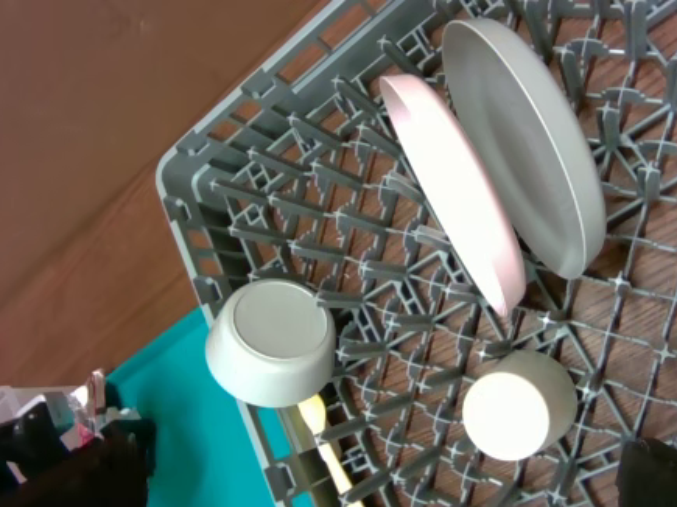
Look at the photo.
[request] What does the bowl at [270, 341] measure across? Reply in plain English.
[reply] The bowl at [270, 341]: about 11 cm.
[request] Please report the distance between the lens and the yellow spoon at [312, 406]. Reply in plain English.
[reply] Around 47 cm.
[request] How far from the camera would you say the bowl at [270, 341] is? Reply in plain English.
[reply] About 42 cm from the camera.
